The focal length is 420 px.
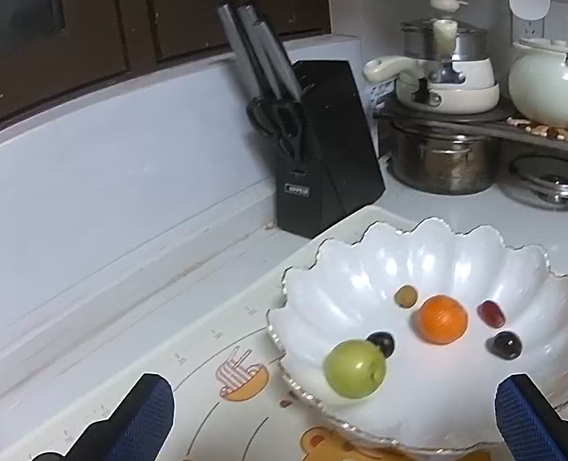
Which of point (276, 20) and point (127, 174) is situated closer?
point (127, 174)

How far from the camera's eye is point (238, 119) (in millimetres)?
562

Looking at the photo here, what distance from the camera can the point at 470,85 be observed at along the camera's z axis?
1.872 feet

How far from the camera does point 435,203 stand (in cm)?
63.3

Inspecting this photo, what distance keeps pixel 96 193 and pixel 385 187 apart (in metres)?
0.437

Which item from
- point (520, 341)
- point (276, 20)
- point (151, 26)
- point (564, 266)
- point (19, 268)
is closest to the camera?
point (520, 341)

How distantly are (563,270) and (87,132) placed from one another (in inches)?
23.31

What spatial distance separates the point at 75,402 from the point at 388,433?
0.314 meters

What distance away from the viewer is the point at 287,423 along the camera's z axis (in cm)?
32.7

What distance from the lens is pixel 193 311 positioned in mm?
479

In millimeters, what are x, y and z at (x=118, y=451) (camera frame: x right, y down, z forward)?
(-39, 48, 79)

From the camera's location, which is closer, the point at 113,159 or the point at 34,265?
the point at 34,265

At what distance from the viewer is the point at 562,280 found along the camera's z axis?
329 mm

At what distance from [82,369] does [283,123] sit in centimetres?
37.2

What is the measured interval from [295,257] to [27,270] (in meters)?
0.337

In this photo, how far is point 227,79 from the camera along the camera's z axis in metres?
0.531

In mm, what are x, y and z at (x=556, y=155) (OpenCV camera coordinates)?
(486, -146, 632)

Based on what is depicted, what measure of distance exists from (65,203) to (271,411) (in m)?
0.312

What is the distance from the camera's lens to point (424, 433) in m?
0.288

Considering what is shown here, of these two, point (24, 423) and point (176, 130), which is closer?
point (24, 423)

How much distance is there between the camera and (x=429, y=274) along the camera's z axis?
1.423ft

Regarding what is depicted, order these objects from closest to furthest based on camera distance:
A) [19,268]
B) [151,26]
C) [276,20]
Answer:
1. [19,268]
2. [151,26]
3. [276,20]

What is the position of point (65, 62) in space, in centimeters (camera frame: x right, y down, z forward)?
(-27.1, -20.8, 43.3)
